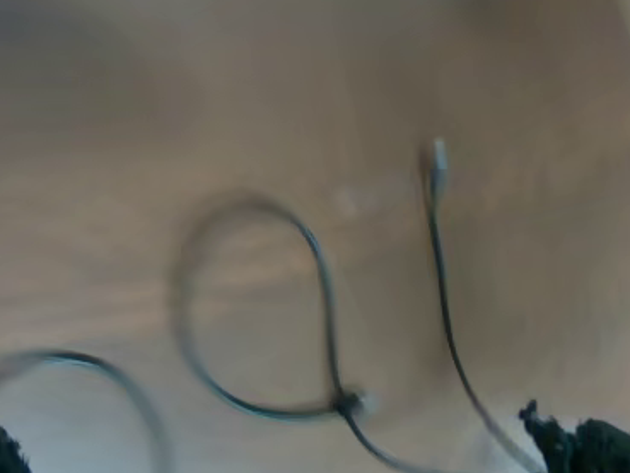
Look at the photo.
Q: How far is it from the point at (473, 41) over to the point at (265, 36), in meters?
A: ~0.239 m
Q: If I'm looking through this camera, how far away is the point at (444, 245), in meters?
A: ~0.491 m
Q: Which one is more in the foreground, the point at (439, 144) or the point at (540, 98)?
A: the point at (439, 144)
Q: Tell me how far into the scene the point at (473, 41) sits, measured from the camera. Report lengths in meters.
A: ~0.559 m
